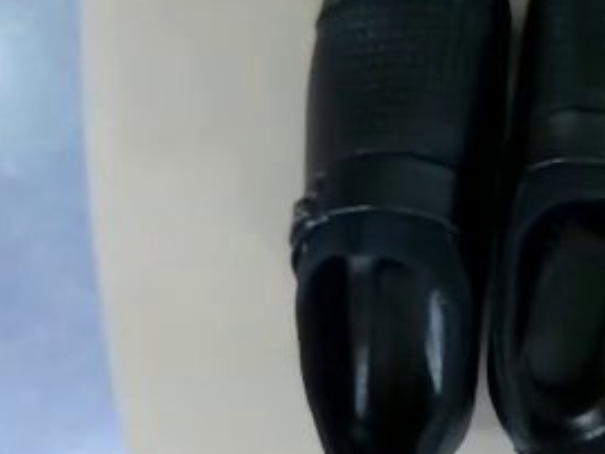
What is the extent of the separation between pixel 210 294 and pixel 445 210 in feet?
0.571

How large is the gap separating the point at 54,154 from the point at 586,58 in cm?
130.3

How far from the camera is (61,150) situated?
1.443 m

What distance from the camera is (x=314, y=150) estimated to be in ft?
1.079

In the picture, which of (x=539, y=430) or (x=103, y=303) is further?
(x=103, y=303)

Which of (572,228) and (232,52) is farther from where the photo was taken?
(232,52)

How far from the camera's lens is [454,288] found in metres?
0.284

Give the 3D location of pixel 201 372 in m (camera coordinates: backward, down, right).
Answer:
(-0.433, 0.078, -0.057)

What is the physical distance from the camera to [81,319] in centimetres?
150.9

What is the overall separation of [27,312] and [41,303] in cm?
4.3

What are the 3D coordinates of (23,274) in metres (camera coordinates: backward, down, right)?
(-1.533, 0.091, -0.556)

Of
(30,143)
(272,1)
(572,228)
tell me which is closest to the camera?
(572,228)

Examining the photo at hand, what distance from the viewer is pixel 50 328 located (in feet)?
5.049

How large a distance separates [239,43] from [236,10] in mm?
16

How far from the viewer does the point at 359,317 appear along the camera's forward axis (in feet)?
1.006

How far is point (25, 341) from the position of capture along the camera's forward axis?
1.569m

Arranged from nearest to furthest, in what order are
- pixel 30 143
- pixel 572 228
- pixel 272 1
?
pixel 572 228, pixel 272 1, pixel 30 143

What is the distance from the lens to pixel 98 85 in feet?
1.363

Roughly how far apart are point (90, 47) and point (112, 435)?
1268mm

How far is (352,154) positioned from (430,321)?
0.070 m

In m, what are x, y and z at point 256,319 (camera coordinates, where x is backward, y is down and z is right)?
(-0.414, 0.047, -0.024)

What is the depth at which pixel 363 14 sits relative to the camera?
12.78 inches

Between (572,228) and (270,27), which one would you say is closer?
(572,228)
